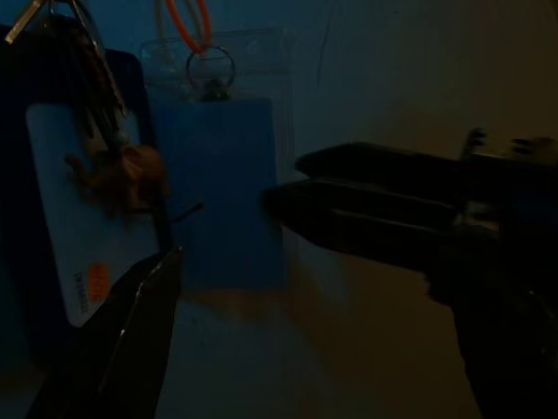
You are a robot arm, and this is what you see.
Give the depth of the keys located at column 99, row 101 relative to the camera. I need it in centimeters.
Approx. 13.3 cm

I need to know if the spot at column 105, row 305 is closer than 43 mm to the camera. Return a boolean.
False

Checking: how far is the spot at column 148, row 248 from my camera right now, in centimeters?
Approx. 16.3 cm

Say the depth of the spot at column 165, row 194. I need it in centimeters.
Approx. 16.1 cm

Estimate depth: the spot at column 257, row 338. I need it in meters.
Approx. 0.236 m

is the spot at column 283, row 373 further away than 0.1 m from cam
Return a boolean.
True

